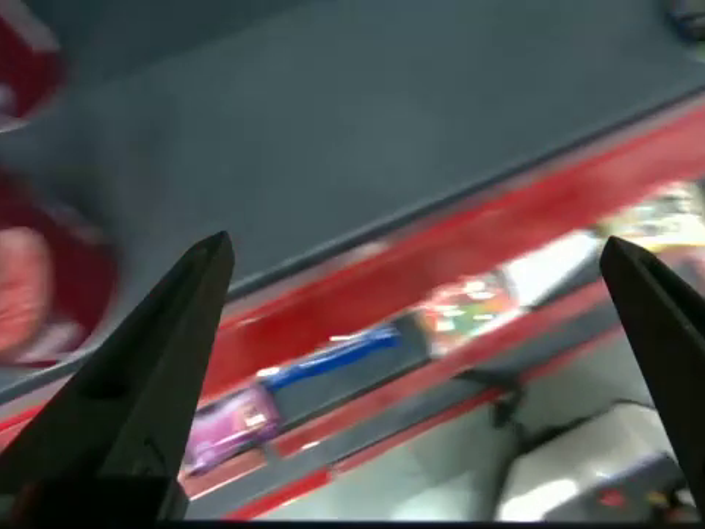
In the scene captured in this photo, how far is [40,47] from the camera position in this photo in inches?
9.38

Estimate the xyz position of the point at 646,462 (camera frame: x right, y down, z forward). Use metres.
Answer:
(0.512, 0.344, 0.792)

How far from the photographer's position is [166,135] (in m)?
0.238

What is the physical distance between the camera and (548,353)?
3.356 feet

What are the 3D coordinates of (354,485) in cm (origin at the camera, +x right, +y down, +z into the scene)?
(0.5, 46.4, 99.9)

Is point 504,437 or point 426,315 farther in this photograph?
point 504,437

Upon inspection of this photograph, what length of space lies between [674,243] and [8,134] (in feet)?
2.224

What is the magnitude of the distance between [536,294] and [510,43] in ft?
1.399

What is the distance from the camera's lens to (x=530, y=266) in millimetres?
604

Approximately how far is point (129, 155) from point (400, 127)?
5.10 inches

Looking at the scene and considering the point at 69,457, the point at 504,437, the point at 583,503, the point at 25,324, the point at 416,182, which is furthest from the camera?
the point at 504,437

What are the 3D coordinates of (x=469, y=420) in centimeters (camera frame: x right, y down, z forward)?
(25.5, 34.2, 102.8)

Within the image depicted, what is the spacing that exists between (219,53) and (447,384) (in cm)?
84.7

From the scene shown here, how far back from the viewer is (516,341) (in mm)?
629

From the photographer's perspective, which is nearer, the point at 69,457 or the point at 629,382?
the point at 69,457

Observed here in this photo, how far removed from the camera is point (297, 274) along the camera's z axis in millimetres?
200

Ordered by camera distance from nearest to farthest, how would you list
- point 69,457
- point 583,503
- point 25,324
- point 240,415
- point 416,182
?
point 69,457 < point 25,324 < point 416,182 < point 240,415 < point 583,503

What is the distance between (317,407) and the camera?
22.89 inches

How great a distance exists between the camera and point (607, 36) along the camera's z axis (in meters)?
0.232

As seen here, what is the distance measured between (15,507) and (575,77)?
9.89 inches

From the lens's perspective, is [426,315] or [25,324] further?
[426,315]

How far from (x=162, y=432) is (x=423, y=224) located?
142 mm

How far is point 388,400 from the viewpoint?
1.984ft
